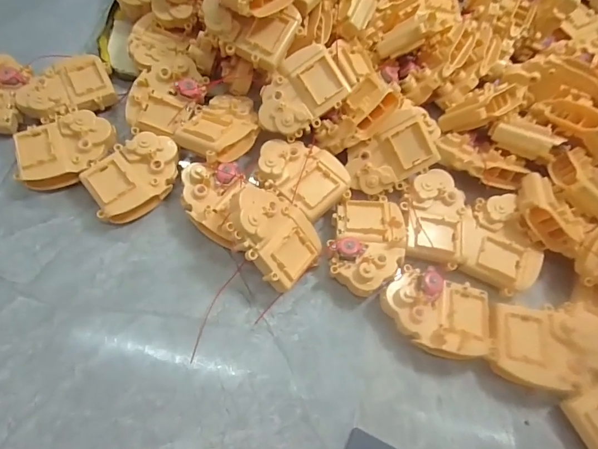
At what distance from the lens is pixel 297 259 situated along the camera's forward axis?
368 mm

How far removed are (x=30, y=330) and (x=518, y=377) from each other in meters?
0.441

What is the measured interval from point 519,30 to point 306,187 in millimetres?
332

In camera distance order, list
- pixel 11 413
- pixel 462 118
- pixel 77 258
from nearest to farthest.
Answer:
pixel 11 413
pixel 77 258
pixel 462 118

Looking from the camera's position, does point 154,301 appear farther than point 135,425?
Yes

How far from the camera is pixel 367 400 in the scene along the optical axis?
35.4 cm

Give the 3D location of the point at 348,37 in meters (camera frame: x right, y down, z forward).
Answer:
(0.058, -0.222, 0.461)

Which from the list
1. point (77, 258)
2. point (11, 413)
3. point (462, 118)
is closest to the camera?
point (11, 413)

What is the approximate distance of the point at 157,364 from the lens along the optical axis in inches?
13.29

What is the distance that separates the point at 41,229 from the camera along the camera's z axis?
37.5cm

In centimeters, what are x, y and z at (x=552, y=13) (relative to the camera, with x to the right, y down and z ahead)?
(30.6, -25.6, 48.8)

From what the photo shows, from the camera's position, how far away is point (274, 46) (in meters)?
0.398

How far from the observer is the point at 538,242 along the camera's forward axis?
40.0cm

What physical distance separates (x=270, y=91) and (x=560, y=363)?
0.379 meters

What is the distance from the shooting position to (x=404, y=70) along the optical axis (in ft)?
1.599

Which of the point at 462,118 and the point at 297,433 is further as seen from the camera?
the point at 462,118

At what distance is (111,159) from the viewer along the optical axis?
1.262 feet

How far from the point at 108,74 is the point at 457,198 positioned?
0.426 meters

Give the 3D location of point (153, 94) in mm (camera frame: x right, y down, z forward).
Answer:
(-162, -145, 417)

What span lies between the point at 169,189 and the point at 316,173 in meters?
0.153

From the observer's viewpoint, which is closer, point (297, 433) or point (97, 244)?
point (297, 433)

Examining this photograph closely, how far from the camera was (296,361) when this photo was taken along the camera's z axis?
35.8 centimetres

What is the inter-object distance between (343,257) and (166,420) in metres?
0.213
